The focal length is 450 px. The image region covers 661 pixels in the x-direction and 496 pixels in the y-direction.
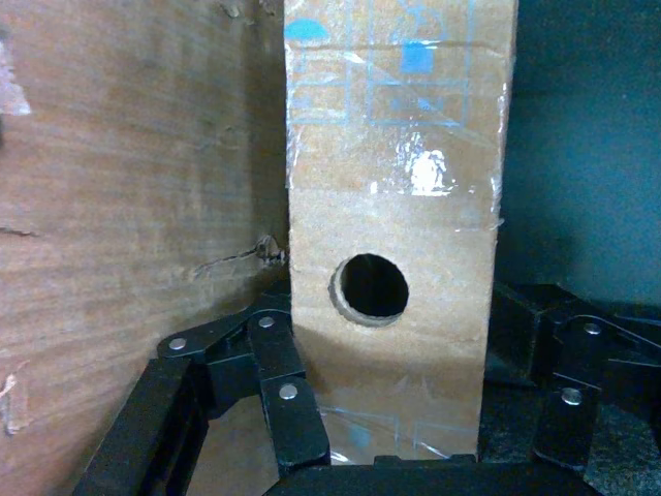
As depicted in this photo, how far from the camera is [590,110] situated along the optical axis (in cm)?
21.9

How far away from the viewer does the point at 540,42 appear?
0.731ft

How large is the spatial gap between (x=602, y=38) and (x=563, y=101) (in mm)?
34

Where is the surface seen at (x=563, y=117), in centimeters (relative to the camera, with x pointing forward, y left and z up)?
(22.4, -12.1, 6.8)

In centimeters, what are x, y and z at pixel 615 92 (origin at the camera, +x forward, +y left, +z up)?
(21.4, -14.3, 7.8)

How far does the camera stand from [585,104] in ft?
0.721

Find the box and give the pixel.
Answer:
[394, 207]

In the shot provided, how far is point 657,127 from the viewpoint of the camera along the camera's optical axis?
209mm

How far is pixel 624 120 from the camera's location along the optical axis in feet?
0.702

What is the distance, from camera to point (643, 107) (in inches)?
8.27

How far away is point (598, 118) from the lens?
218 mm

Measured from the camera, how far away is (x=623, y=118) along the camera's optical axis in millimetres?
214
